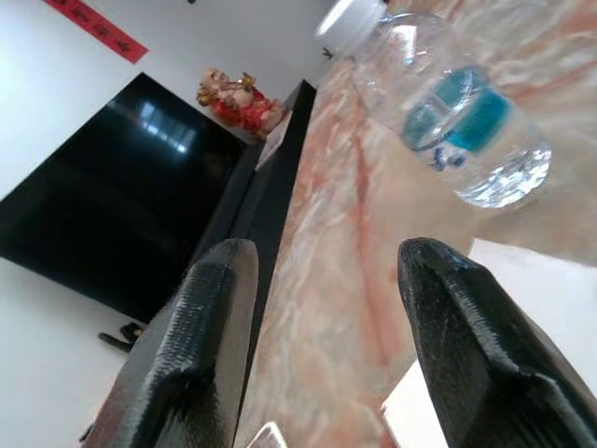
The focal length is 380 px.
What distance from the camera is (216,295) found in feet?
0.220

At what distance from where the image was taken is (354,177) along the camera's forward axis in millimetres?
411

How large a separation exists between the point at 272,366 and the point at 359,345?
4.49 inches

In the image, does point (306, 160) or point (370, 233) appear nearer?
point (370, 233)

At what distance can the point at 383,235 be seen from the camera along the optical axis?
0.304 m

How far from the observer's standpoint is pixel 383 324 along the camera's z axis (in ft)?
0.816

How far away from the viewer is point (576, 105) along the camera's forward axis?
0.702ft

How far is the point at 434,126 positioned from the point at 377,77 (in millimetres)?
36

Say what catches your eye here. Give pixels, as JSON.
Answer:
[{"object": "red figurine", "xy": [238, 102]}]

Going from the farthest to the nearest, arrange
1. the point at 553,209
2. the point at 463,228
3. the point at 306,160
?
1. the point at 306,160
2. the point at 463,228
3. the point at 553,209

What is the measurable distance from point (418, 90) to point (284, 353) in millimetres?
246

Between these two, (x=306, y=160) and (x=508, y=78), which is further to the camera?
(x=306, y=160)

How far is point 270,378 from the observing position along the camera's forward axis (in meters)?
0.328

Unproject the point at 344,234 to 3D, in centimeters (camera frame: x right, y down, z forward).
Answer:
(4.0, 0.9, 36.1)

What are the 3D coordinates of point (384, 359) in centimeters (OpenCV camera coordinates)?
(5.0, 8.2, 23.1)

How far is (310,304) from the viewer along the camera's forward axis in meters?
0.343

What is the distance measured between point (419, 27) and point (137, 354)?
180 mm

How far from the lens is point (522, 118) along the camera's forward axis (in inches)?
7.71
